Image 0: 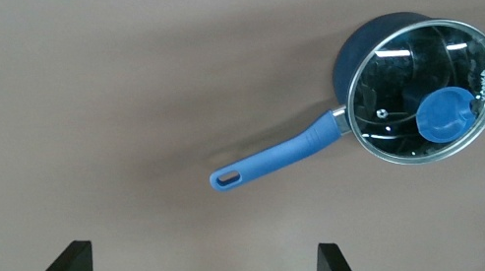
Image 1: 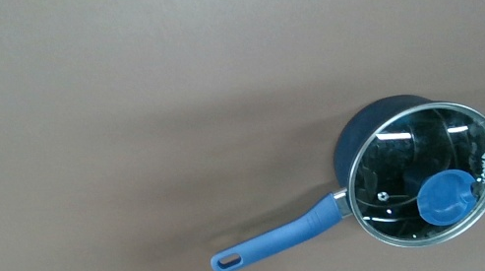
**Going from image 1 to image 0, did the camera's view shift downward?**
Yes.

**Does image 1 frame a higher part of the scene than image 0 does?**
Yes.

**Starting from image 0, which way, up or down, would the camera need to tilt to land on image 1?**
Up.

